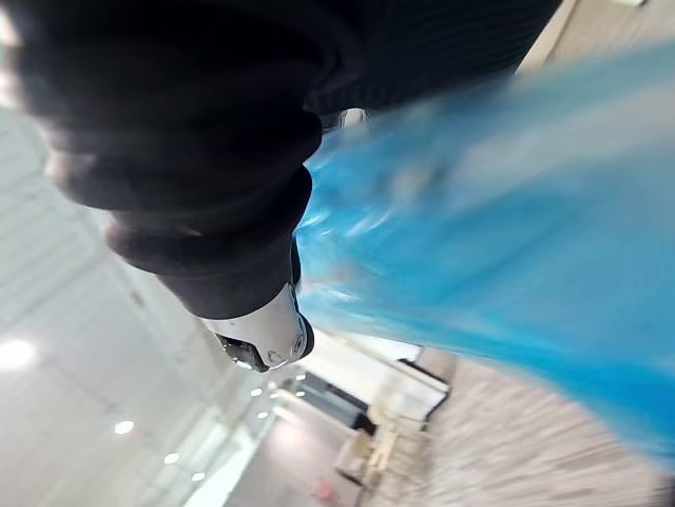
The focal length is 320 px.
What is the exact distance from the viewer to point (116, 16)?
0.129m

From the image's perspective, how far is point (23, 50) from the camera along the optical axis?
133mm

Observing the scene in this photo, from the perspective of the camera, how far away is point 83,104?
0.512 ft

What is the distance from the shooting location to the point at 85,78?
0.144 m

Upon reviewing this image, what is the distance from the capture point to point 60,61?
0.136m

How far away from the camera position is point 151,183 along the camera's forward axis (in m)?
0.172
